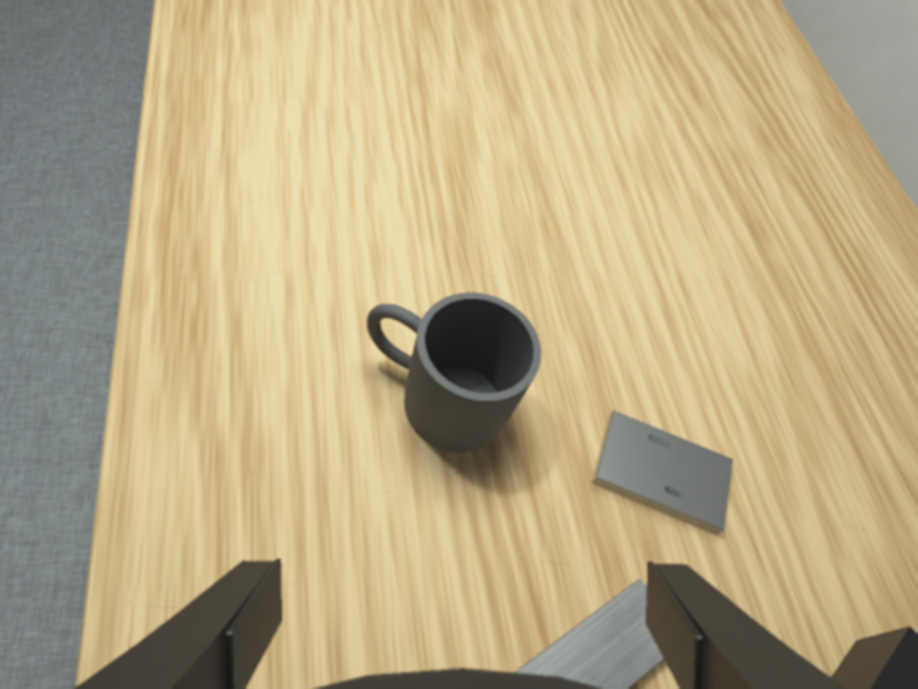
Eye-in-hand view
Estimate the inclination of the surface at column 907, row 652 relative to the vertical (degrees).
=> roughly 90 deg
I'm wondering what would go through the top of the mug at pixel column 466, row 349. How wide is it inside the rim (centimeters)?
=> roughly 7 centimetres
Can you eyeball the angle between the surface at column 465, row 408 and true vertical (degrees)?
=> roughly 0 deg
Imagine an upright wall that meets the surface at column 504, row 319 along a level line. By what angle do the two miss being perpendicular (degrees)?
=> roughly 90 deg
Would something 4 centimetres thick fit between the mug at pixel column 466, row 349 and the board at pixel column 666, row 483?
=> yes
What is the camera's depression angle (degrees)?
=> roughly 56 deg
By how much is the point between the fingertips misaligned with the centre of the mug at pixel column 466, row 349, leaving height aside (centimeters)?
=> roughly 20 centimetres
